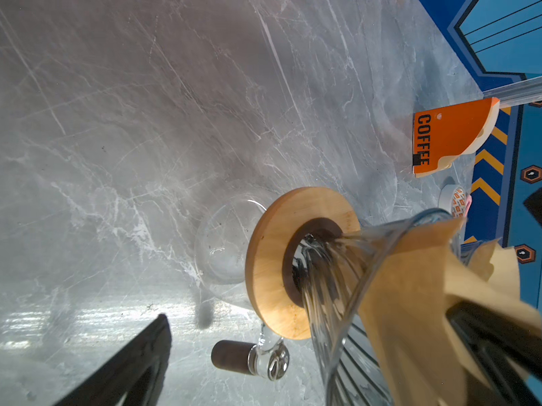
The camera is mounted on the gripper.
Question: What's the z-distance of the spot at pixel (x=297, y=245) from the camera?
Answer: About 150 millimeters

Question: distance from camera to the spot at pixel (x=67, y=270)?
Answer: About 189 millimeters

Question: Is the spot at pixel (x=248, y=95) or the spot at pixel (x=119, y=148) the nearer one?
Answer: The spot at pixel (x=119, y=148)

Question: Calculate the distance from the spot at pixel (x=93, y=21) to the spot at pixel (x=248, y=95).
Answer: About 137 millimeters

Question: How far off is the spot at pixel (x=108, y=244) from whoever took this picture?
Answer: About 202 millimeters

Question: Please tell me the depth of the spot at pixel (x=90, y=219) as seen from the camera.
Answer: About 194 millimeters

Question: Based on this photo, what's the distance between the spot at pixel (x=90, y=219) and the spot at pixel (x=67, y=270)?
Answer: About 40 millimeters

